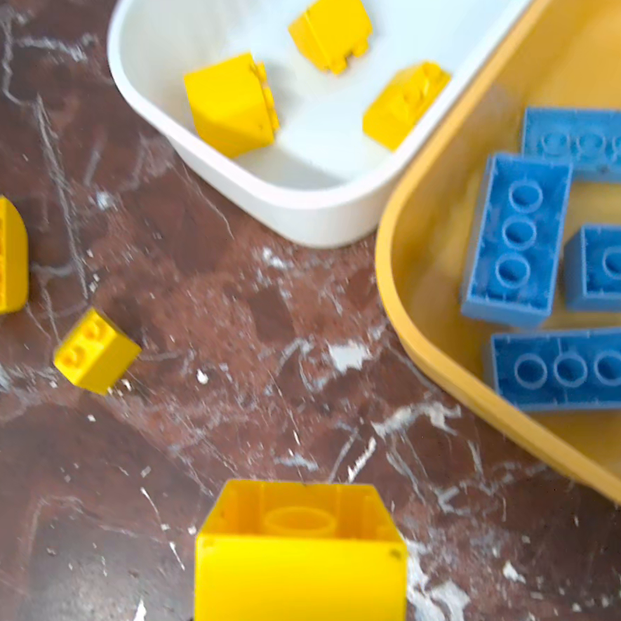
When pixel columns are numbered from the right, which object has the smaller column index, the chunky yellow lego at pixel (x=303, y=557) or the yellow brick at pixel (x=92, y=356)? the chunky yellow lego
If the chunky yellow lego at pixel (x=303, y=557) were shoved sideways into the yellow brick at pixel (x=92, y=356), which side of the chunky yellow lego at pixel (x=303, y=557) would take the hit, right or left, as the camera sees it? left
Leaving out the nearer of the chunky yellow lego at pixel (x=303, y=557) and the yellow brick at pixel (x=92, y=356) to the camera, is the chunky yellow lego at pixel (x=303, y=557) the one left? no
